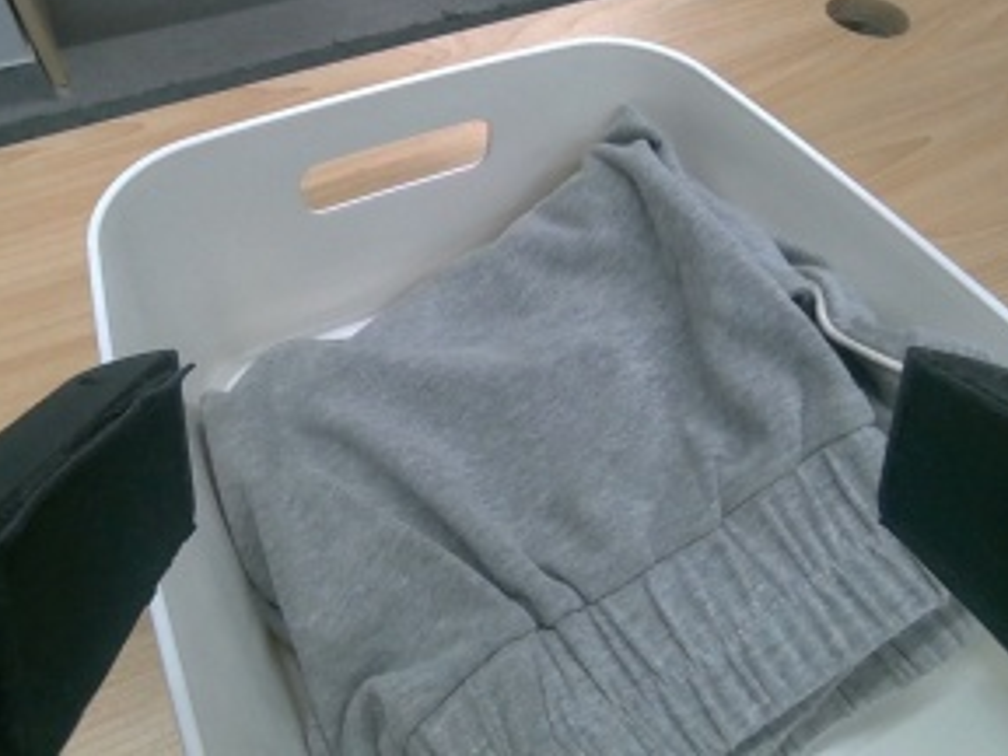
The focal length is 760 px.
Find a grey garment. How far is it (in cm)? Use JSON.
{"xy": [572, 558], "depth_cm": 19.5}
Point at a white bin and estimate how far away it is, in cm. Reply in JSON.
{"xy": [232, 271], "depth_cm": 25.7}
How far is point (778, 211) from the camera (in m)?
0.240
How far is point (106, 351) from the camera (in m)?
0.176
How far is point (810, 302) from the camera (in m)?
0.214
